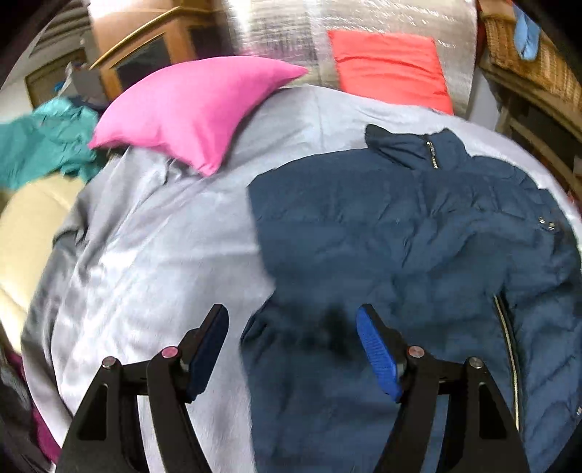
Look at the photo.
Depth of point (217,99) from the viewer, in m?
0.292 m
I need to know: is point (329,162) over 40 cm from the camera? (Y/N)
N
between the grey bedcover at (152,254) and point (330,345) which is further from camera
the grey bedcover at (152,254)
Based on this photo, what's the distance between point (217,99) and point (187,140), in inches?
3.4 in
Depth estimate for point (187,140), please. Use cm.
29.9 cm
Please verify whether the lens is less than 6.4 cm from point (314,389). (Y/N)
N
